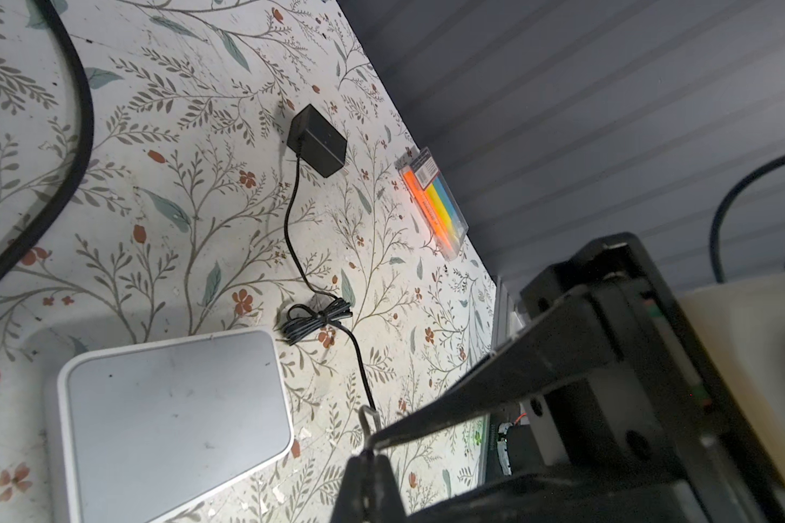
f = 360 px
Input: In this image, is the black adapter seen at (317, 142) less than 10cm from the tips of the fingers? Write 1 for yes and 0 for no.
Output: 0
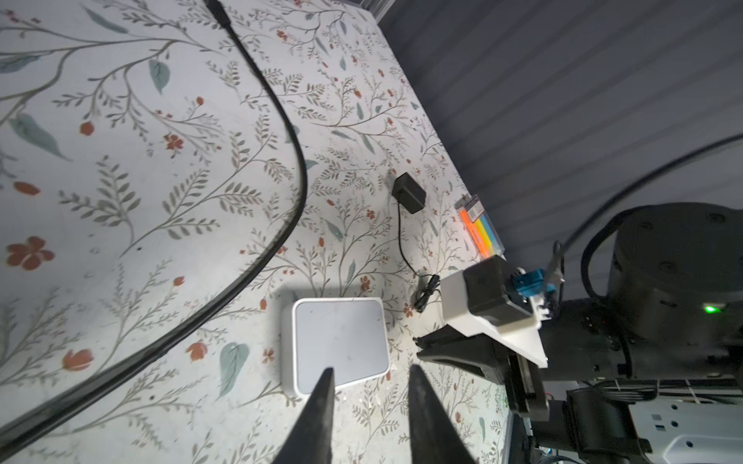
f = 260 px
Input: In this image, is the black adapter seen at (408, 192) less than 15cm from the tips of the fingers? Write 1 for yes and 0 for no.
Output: 0
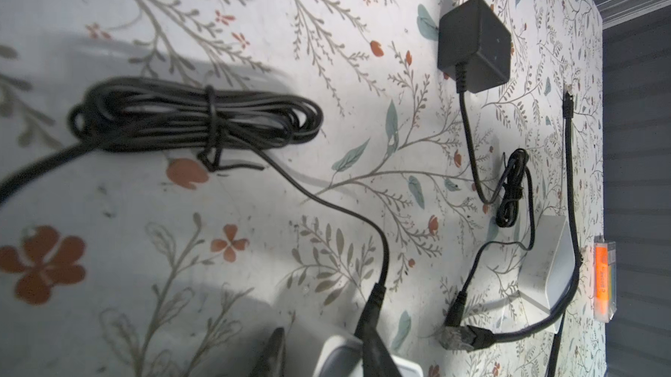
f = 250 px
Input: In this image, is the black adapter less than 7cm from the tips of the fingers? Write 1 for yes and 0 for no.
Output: 0
